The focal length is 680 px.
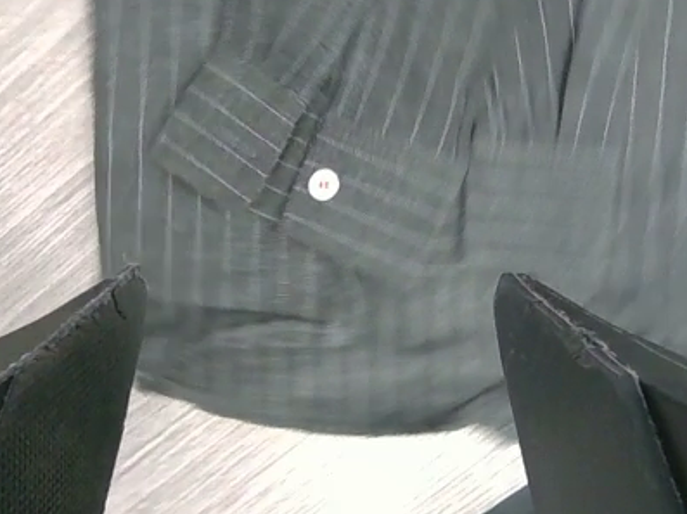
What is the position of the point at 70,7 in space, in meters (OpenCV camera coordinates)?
(-0.110, -0.101, 0.265)

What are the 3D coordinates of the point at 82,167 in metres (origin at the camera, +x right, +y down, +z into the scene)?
(-0.109, -0.038, 0.280)

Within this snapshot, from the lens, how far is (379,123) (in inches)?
10.80

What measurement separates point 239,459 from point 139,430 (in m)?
0.046

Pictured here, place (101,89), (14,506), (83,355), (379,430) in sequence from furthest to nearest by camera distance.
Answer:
(379,430), (101,89), (83,355), (14,506)

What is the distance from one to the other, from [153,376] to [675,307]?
0.752 ft

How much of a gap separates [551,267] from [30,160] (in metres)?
0.224

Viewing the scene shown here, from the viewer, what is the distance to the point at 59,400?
0.326 feet

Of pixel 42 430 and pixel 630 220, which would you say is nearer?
pixel 42 430

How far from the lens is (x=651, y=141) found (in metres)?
0.278

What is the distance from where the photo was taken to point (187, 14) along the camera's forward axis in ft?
0.855

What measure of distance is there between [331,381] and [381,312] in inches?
1.50

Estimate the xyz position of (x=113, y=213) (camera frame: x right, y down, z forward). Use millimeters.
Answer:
(-95, -18, 280)

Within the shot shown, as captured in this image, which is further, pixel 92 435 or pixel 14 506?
pixel 92 435

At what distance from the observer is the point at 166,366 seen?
301 millimetres

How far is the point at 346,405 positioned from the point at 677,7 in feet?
0.702

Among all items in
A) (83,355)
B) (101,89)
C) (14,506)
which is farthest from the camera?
(101,89)

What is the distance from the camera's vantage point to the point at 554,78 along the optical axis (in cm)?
26.8

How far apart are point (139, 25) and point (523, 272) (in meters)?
0.188

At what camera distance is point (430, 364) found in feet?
0.988

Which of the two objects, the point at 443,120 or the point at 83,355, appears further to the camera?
the point at 443,120

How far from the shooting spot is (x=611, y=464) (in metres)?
0.091

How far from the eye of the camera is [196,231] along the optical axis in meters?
0.283
